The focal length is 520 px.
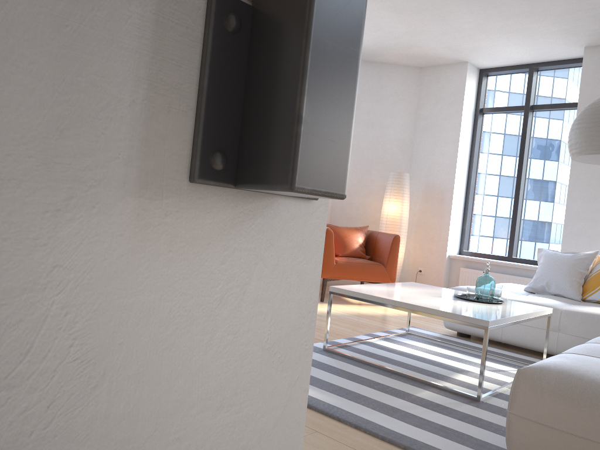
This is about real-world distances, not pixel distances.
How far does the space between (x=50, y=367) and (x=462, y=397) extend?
9.37ft

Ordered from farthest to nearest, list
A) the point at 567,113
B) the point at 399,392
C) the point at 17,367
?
the point at 567,113
the point at 399,392
the point at 17,367

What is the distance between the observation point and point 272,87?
320 millimetres

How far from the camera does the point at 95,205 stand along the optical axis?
0.90 feet

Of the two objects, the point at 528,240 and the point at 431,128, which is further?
the point at 431,128

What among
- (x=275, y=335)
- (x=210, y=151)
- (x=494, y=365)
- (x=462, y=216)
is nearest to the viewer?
(x=210, y=151)

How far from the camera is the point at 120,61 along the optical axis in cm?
28

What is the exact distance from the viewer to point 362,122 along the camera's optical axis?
22.4ft

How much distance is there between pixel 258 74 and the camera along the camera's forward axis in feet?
1.08

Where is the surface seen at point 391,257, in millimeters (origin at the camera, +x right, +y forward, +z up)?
(996, 5679, -355)

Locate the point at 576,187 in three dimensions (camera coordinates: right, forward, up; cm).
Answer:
(294, 552, 40)

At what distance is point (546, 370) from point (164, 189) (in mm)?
2007

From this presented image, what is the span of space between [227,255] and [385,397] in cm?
253

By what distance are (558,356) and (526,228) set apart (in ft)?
14.6

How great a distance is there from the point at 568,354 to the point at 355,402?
990 mm

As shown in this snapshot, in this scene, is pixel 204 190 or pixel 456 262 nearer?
pixel 204 190

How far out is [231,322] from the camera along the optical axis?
1.16 ft

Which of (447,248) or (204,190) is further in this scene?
(447,248)

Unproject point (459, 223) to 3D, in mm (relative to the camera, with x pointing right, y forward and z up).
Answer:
(2045, 6654, 19)

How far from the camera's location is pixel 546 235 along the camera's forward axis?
6.14 metres

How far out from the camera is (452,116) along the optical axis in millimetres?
6519

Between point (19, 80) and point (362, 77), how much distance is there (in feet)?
22.7

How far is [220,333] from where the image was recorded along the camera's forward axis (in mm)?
347
